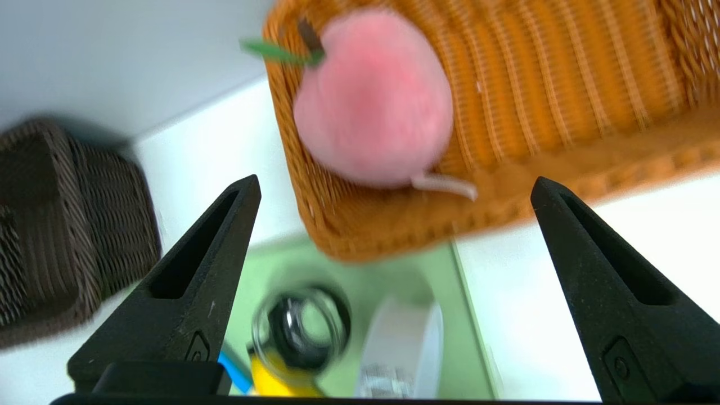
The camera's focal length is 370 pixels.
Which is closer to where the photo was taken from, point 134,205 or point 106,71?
point 106,71
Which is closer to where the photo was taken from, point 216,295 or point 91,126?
point 216,295
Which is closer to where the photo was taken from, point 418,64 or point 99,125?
point 418,64
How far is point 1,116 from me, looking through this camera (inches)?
12.8 inches
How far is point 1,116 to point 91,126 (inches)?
2.6 inches
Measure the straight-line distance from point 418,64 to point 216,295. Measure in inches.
6.9 inches
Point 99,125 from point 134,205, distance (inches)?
3.6 inches
